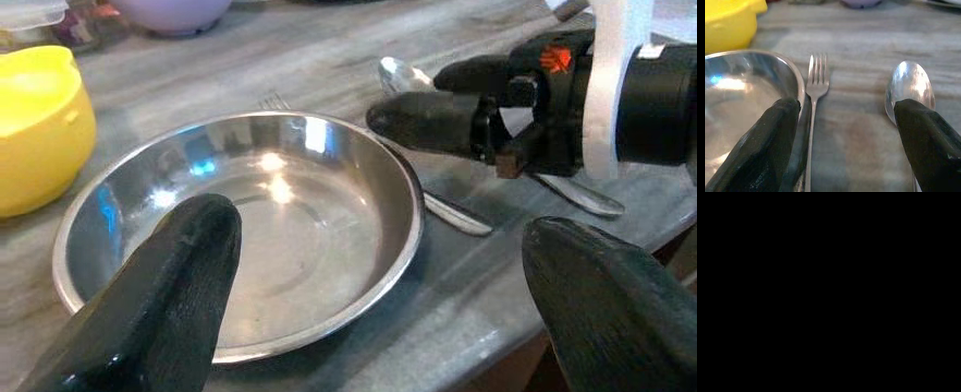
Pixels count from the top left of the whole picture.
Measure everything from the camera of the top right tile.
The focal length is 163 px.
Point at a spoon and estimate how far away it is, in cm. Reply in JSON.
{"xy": [909, 90], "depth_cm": 13.3}
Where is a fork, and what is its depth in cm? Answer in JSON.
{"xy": [814, 104], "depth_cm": 14.8}
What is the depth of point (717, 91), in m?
0.16
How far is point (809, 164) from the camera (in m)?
0.11
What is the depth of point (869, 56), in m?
0.20
